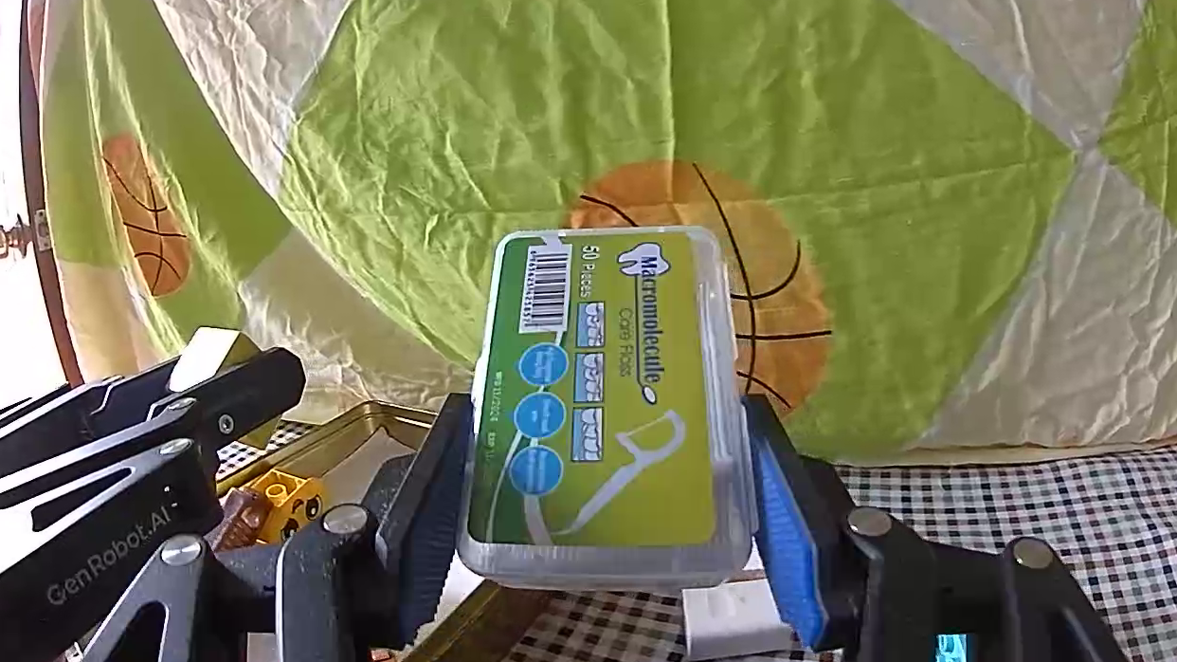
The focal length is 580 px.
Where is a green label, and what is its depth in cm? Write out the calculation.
Location: (611, 410)
Opposite edges: (483, 388), (705, 388)
Apparent span = 705 − 483 = 222 px
Real span ≈ 4.2 cm
Depth = focal length × real span ÷ apparent span = 580 × 4.2 ÷ 222 = 11.0 cm
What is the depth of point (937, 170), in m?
0.270
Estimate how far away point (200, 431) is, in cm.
11.1
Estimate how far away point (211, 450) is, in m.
0.114
